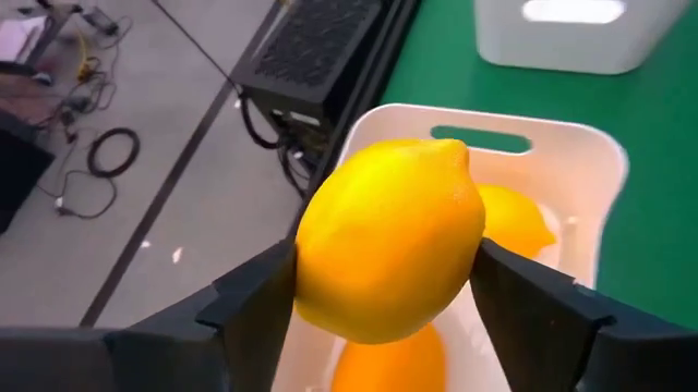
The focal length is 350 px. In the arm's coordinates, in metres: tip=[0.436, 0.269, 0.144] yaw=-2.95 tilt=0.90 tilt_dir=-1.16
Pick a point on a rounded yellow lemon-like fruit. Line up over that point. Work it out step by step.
Rounded yellow lemon-like fruit: pixel (389, 236)
Where the gripper would land: (384, 261)
Offset right in the image ≈ 0.006 m
Offset up in the image ≈ -0.003 m
Image right, in the arm's axes = (cos(yaw), sin(yaw)) = (cos(-2.95), sin(-2.95)) = (-0.982, -0.190)
Image up, in the arm's axes = (-sin(yaw), cos(yaw)) = (0.190, -0.982)
Move = offset right · image right + offset up · image up = 0.006 · (-0.982, -0.190) + (-0.003) · (0.190, -0.982) = (-0.006, 0.002) m
Goal = tip + move = (0.436, 0.269) + (-0.006, 0.002) = (0.430, 0.271) m
Distance to move = √((-0.006)² + 0.002²) = 0.006 m
Already lined up (within 0.02 m)? 0.006 < 0.02, so yes
